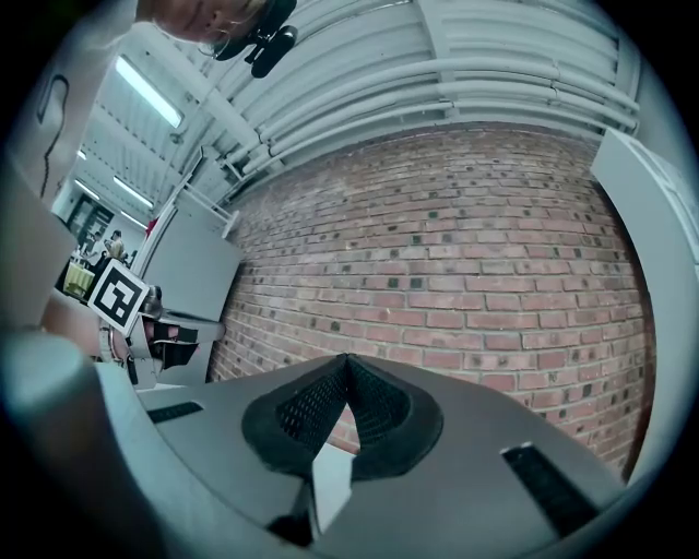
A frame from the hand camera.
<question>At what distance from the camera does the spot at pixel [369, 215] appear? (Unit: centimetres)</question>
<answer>Close to 73.4 centimetres.</answer>
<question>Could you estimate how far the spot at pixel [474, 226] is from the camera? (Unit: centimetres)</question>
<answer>50.9 centimetres from the camera.</answer>
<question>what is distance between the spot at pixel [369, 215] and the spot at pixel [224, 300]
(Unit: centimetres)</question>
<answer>About 97.2 centimetres.</answer>
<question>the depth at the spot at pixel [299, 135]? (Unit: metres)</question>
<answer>The spot at pixel [299, 135] sits about 1.058 metres away.</answer>
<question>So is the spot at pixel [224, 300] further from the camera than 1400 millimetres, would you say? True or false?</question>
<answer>false</answer>
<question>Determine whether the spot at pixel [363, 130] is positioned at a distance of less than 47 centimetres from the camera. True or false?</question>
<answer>false</answer>
